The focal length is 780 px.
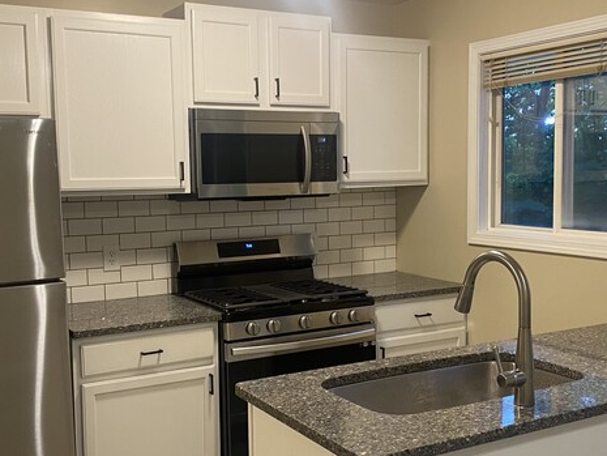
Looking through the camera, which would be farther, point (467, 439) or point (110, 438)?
point (110, 438)

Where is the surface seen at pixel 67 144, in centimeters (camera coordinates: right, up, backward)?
(-96, 34, -317)

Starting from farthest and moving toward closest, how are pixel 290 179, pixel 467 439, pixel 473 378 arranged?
pixel 290 179
pixel 473 378
pixel 467 439

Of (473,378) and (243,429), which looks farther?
(243,429)

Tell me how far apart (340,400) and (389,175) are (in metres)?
2.14

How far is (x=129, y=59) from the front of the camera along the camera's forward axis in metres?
3.27

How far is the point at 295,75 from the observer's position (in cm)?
365

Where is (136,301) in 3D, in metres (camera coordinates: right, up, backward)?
(-0.77, -0.34, -3.58)

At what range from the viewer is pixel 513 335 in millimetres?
3698

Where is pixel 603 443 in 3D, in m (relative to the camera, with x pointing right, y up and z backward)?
(0.78, -0.56, -2.01)

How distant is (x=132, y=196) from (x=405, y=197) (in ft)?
5.03

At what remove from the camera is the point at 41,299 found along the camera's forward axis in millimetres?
2771

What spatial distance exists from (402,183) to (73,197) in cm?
165

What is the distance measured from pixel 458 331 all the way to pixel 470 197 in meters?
0.67

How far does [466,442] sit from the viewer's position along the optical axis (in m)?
1.74

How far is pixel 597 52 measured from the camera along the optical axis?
318 cm

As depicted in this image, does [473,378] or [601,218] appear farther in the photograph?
[601,218]

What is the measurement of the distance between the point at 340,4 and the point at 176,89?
122cm

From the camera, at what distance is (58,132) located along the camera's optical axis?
10.4 feet

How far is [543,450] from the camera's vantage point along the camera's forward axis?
1904 mm

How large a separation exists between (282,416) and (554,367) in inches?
35.4

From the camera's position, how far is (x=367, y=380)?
2231 mm

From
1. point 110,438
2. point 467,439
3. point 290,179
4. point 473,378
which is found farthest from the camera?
point 290,179
